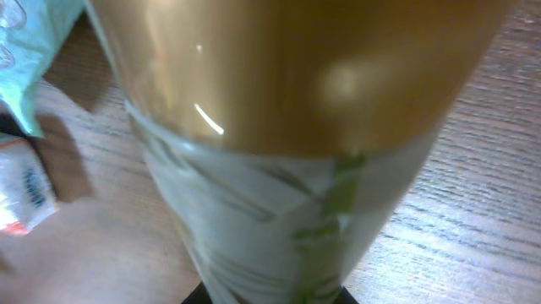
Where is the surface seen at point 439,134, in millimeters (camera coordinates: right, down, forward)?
(67, -7, 107)

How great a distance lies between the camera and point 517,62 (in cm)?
9.1

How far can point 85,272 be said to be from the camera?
214mm

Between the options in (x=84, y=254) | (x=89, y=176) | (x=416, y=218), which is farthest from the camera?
(x=84, y=254)

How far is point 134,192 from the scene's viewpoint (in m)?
0.16

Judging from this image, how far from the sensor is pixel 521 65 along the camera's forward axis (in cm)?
9.1

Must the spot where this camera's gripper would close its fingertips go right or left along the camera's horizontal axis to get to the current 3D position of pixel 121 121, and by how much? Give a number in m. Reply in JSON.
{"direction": "left", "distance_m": 0.074}

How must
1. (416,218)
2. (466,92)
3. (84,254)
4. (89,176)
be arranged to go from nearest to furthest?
(466,92) < (416,218) < (89,176) < (84,254)

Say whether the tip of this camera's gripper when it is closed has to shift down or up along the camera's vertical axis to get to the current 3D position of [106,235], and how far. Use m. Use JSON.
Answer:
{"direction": "down", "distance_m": 0.022}

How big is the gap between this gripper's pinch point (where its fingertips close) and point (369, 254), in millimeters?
74

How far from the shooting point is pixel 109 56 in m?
0.12

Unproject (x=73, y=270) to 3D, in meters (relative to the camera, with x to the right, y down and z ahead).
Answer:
(-0.155, 0.096, 0.217)

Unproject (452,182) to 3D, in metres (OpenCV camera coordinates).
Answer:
(0.078, 0.013, 0.115)

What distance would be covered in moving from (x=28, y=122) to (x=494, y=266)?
8.80 inches

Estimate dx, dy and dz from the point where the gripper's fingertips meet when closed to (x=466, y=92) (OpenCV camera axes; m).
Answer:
(0.072, -0.056, 0.003)

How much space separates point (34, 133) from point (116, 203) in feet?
0.20

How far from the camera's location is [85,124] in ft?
0.47

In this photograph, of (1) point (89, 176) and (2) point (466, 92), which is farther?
(1) point (89, 176)

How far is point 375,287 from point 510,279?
0.203 feet

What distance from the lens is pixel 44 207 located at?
165 millimetres

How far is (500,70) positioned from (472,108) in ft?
0.05

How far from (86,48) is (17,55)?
1.18 inches

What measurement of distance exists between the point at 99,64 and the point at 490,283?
0.706 ft

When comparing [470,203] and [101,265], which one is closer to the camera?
[470,203]

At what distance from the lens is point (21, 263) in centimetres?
22.9

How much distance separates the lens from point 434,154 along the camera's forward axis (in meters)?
0.11

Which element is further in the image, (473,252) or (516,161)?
(473,252)
